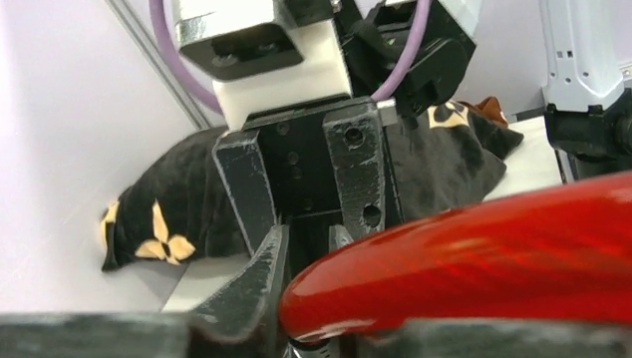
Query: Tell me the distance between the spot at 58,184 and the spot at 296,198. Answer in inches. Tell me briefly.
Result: About 27.4in, straight-line.
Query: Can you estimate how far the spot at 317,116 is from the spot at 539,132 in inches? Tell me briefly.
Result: Straight line: 25.5in.
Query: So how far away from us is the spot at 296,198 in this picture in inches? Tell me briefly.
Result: Looks like 7.5in.
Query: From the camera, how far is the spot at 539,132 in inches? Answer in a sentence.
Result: It's 27.8in away.
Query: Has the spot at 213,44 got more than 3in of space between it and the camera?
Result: yes
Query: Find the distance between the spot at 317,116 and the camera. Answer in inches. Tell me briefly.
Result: Roughly 6.9in from the viewpoint.
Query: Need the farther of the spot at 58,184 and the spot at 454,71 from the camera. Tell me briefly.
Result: The spot at 58,184.
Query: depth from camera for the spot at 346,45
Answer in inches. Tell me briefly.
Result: 10.5in or so.
